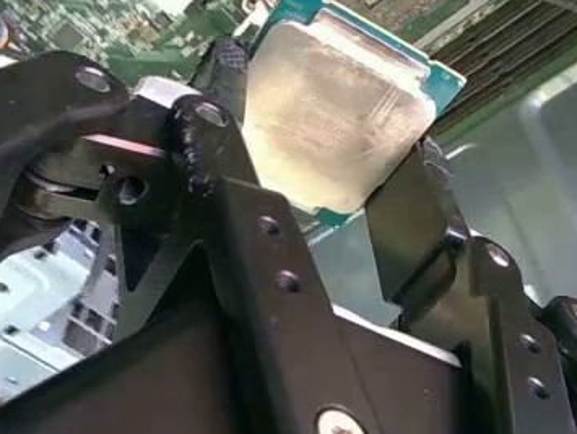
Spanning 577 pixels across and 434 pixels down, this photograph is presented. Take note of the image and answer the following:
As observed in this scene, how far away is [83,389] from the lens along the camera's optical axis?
63mm

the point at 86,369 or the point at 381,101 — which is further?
the point at 381,101

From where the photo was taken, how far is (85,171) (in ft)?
0.329

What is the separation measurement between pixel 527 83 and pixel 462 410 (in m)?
0.248

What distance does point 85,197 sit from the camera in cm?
10.2

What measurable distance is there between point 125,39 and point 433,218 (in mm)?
203

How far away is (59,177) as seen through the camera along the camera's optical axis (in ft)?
0.325

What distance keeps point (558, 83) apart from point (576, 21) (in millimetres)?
31

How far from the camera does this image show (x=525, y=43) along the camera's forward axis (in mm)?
287

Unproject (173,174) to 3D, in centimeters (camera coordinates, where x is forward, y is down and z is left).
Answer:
(10.5, -0.7, 1.9)

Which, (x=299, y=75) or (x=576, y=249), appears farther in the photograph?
(x=576, y=249)

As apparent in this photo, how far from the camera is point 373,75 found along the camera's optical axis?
13.5cm

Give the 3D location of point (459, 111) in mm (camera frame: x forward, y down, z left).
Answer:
(309, -51, -82)

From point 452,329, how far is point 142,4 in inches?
8.75

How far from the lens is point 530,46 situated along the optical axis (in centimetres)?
28.8

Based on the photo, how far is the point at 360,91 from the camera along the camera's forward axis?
5.40 inches

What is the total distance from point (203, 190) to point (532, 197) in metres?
0.210

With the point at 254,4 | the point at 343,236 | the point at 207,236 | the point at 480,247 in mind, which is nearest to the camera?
the point at 207,236

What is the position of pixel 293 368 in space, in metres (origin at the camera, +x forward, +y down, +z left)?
(0.068, 0.015, 0.000)

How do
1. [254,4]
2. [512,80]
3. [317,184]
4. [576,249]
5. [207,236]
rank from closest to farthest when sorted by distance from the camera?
[207,236] < [317,184] < [576,249] < [254,4] < [512,80]

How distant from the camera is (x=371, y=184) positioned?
0.154m

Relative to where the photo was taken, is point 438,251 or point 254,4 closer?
point 438,251
